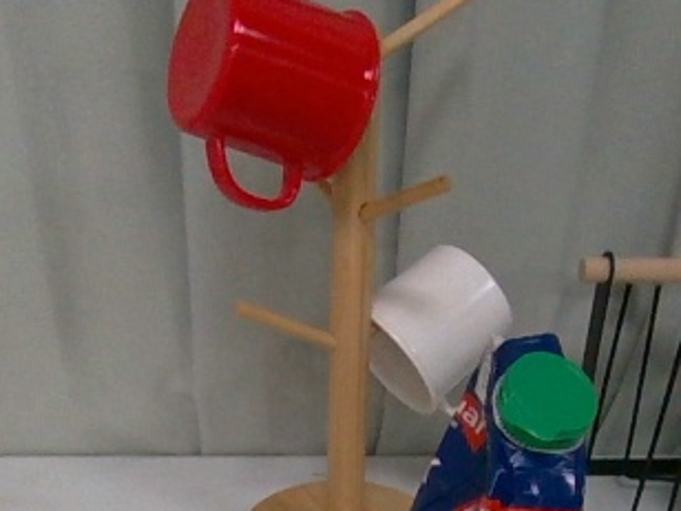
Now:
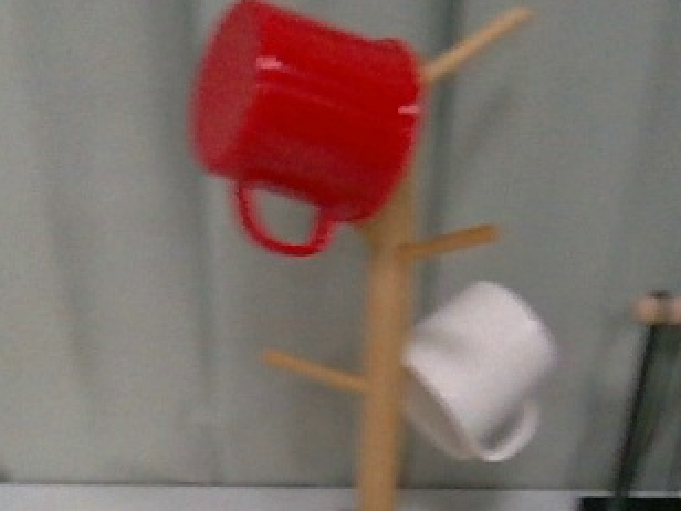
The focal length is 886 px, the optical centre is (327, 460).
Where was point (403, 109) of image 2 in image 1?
[364, 74]
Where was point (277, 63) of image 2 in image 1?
[246, 28]
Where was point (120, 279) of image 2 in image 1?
[102, 251]
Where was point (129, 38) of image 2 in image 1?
[109, 19]
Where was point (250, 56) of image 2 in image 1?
[221, 23]
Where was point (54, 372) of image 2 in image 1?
[38, 343]
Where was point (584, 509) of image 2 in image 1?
hidden
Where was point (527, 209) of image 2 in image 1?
[483, 179]
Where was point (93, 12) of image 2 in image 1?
out of view
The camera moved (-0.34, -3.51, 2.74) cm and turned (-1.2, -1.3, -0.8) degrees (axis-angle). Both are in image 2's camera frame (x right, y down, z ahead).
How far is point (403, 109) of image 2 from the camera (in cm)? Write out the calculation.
Match in image 1: (364, 74)
Lens distortion: small
Corrected for the turn = (364, 74) rotated by (1.2, 1.3, 0.8) degrees = (390, 52)
Parallax in y = 52 - 109 = -57 px
Pixels from centre = 52 - 460 = -408 px
Depth = (focal length * move down - pixels from centre * move ahead) / parallax = (886 * (-3.51) - (-408) * 2.74) / (-57) = (-3109.86 - (-1117.92)) / (-57) = -1991.94 / (-57) = 34.9 cm
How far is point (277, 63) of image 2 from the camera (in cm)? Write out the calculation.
Match in image 1: (246, 28)
Lens distortion: small
Corrected for the turn = (246, 28) rotated by (1.2, 1.3, 0.8) degrees = (272, 5)
Parallax in y = 5 - 63 = -58 px
Pixels from centre = 5 - 460 = -455 px
Depth = (focal length * move down - pixels from centre * move ahead) / parallax = (886 * (-3.51) - (-455) * 2.74) / (-58) = (-3109.86 - (-1246.7)) / (-58) = -1863.16 / (-58) = 32.1 cm
